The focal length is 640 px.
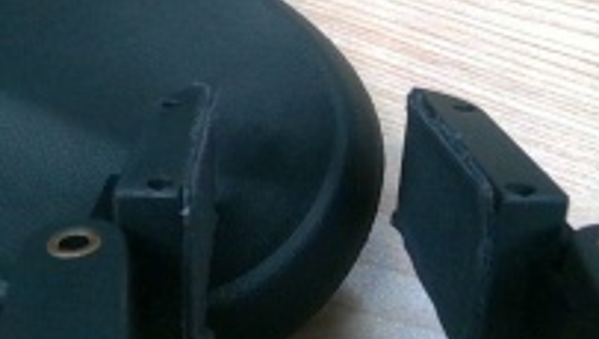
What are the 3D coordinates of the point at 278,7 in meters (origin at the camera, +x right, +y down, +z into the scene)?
(-0.005, -0.038, 0.147)

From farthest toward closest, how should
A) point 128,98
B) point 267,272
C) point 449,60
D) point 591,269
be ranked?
point 449,60, point 128,98, point 267,272, point 591,269

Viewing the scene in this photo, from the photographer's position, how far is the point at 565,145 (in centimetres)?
15.0

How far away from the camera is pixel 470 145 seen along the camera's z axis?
0.085m

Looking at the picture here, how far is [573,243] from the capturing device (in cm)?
7.3

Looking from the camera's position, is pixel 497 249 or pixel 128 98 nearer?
pixel 497 249

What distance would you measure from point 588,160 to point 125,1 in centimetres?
11.2

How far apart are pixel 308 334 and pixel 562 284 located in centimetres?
6.0

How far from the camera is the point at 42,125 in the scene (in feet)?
0.382

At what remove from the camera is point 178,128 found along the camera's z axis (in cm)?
8.5

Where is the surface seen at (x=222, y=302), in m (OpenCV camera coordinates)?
(-0.011, 0.018, 0.091)

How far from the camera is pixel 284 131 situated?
0.388ft

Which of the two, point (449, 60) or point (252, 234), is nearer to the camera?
point (252, 234)

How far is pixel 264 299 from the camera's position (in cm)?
9.3

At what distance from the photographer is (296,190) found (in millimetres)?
107

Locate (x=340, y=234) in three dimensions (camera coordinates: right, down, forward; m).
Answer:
(0.006, 0.010, 0.101)

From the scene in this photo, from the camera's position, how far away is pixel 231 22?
143mm

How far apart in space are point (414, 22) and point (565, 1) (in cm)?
4.2

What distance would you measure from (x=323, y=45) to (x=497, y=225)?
2.89 inches

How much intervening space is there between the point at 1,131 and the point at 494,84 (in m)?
0.110

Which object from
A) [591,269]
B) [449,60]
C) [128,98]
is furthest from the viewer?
[449,60]

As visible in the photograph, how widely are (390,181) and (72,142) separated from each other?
0.061 m
